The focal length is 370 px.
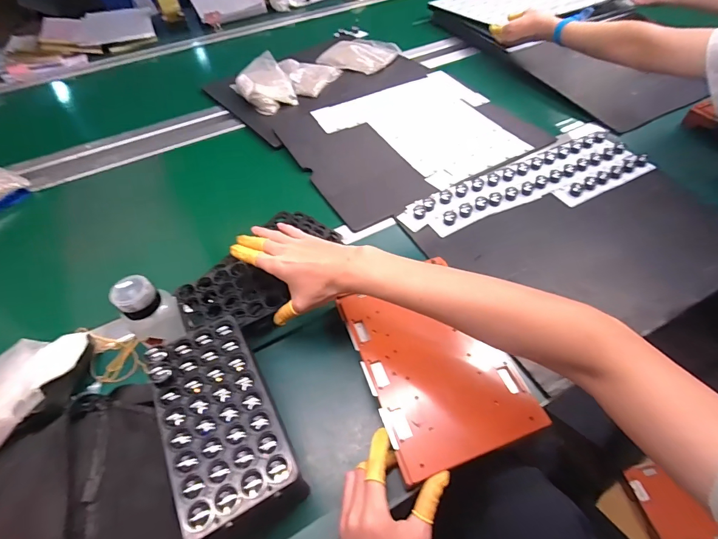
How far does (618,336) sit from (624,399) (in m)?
0.05

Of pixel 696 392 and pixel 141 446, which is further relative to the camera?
pixel 141 446

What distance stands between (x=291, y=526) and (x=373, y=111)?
0.77 m

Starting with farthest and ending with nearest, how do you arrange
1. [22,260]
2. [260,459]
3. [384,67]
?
[384,67]
[22,260]
[260,459]

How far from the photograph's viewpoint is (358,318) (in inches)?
19.15

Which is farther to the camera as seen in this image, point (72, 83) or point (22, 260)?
point (72, 83)

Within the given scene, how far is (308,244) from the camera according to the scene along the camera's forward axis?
449 mm

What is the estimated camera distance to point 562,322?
311 mm

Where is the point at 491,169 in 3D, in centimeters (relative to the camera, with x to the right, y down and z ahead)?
(24.7, -18.7, 69.8)

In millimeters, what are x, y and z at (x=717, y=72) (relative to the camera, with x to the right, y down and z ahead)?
(592, -325, 615)

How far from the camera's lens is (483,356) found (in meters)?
0.45

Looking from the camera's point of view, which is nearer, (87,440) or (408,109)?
(87,440)

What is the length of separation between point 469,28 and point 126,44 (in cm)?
100.9

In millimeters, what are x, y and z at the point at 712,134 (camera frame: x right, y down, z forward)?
(684, -261, 722)

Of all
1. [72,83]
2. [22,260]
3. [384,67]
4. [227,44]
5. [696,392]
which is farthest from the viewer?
[227,44]

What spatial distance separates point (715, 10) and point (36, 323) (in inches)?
66.54

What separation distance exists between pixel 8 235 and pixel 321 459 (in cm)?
76.9

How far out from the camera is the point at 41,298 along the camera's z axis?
84.9 cm

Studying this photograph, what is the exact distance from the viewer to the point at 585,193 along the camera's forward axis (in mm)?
640

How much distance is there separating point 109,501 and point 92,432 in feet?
0.25

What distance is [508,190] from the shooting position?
0.64m

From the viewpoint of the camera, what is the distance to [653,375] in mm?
287

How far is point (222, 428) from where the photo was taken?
360mm
